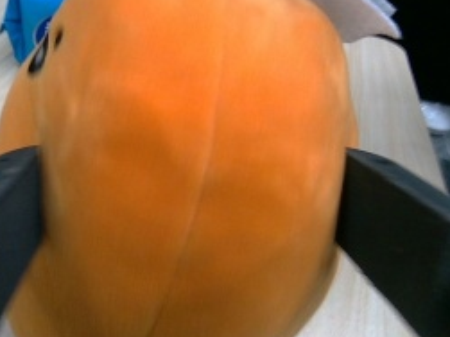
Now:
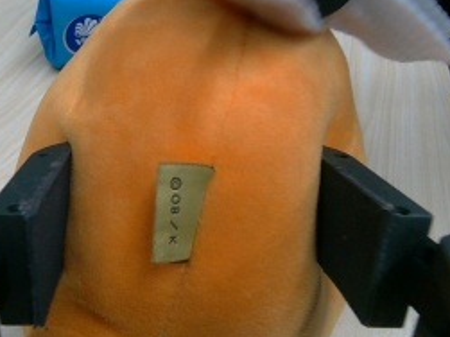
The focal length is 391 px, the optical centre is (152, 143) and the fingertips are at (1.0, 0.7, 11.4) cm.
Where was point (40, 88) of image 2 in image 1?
[8, 89]
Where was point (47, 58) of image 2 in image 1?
[16, 58]
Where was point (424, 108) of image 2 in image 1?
[385, 103]
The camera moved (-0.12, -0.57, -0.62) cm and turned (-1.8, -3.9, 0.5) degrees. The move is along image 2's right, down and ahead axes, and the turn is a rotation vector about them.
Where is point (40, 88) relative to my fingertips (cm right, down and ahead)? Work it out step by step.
In image 1: (8, 89)
Lens distortion: small
Corrected for the turn = (8, 89) rotated by (1.8, 3.9, -0.5) degrees = (36, 79)
Parallax in y = 79 - 88 = -9 px, too small to triangulate
Depth by eye ~ 27.8 cm
Right of the camera = (x - centre x) * depth / focal length = (40 - 152) * 27.8 / 391 = -8.0 cm
Down from the camera = (y - centre y) * depth / focal length = (88 - 143) * 27.8 / 391 = -3.9 cm
From the fingertips = (right, down, depth) - fingertips = (-8.0, -3.9, 27.8) - (1.0, 0.7, 11.4) = (-9.0, -4.6, 16.4) cm
Between the fingers? no
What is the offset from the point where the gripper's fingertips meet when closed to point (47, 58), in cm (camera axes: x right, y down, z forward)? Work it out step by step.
In image 1: (16, 58)
Lens distortion: small
Corrected for the turn = (16, 58) rotated by (1.8, 3.9, -0.5) degrees = (44, 48)
Parallax in y = 48 - 58 = -10 px
Pixels from centre = 48 - 143 = -95 px
Depth = (focal length * move down - pixels from centre * move ahead) / parallax = (391 * (-0.57) - (-95) * (-0.62)) / (-10) = (-222.87 - 58.9) / (-10) = -281.77 / (-10) = 28.2 cm
Right of the camera = (x - centre x) * depth / focal length = (47 - 152) * 28.2 / 391 = -7.6 cm
Down from the camera = (y - centre y) * depth / focal length = (58 - 143) * 28.2 / 391 = -6.1 cm
From the fingertips = (right, down, depth) - fingertips = (-7.6, -6.1, 28.2) - (1.0, 0.7, 11.4) = (-8.6, -6.8, 16.8) cm
Between the fingers? no
